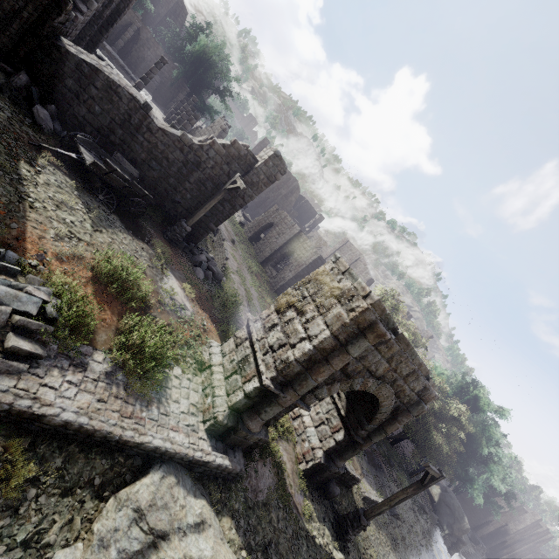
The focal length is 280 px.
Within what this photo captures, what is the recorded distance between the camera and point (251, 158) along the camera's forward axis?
14.7 m

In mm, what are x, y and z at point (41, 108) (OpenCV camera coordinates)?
(-8536, -6124, 10023)

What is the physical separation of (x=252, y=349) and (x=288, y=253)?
21.5m

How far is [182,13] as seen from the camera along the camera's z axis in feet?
134

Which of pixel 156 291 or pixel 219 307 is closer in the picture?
pixel 156 291

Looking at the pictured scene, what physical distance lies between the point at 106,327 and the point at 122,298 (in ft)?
3.37

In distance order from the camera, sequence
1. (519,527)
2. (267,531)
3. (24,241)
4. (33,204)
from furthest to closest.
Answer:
(519,527) > (267,531) > (33,204) > (24,241)

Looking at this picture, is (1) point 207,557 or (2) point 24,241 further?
(2) point 24,241

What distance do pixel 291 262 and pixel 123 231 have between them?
19.4 meters

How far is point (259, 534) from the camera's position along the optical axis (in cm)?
786

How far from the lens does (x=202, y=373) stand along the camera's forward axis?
9.44 m

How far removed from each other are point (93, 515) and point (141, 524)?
0.92 m

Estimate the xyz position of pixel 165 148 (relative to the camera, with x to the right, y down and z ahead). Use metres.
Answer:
(-5.39, -6.17, 13.21)

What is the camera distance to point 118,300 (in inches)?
317

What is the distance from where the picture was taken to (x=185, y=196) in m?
14.8

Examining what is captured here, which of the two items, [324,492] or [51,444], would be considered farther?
[324,492]

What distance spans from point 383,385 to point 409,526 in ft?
68.7

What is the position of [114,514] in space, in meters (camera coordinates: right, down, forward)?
(-3.11, 4.44, 5.28)

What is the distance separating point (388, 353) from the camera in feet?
28.3

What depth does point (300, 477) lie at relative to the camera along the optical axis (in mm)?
11109

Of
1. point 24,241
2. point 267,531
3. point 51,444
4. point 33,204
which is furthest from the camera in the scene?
point 267,531

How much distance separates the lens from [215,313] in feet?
42.2

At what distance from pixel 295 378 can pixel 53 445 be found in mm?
5499
